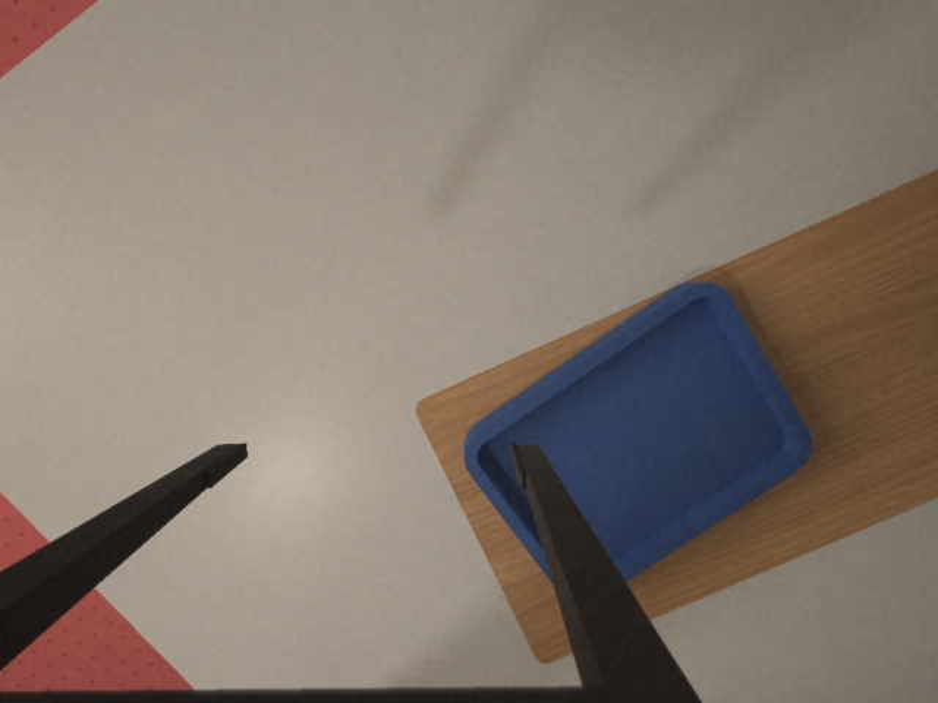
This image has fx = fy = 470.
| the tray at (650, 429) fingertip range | 205 mm |
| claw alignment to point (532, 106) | Right 67 mm, then up 150 mm |
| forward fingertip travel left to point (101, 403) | 130 mm |
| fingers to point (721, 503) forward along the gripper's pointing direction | 131 mm |
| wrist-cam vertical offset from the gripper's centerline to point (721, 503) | Down 86 mm |
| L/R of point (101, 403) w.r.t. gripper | Left |
